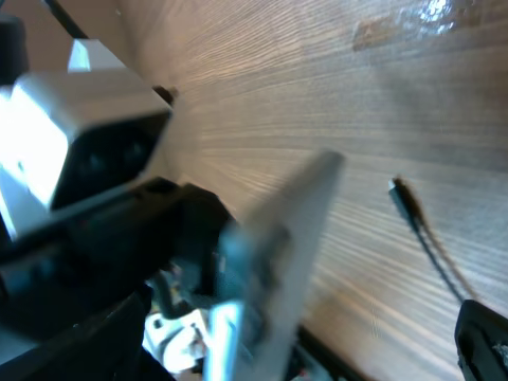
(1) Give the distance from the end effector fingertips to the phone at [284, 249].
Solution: ~0.019 metres
